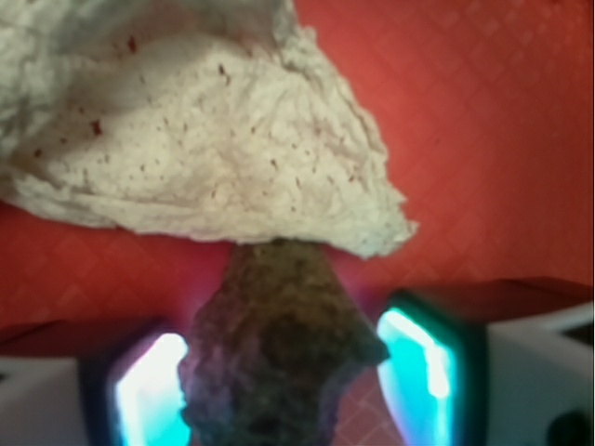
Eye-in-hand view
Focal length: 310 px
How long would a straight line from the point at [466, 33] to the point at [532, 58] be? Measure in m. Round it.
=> 0.03 m
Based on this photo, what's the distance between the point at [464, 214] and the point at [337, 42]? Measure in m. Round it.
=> 0.07 m
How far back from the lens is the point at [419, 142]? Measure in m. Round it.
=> 0.09 m
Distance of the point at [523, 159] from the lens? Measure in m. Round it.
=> 0.10 m
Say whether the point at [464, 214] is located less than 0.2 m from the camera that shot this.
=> yes
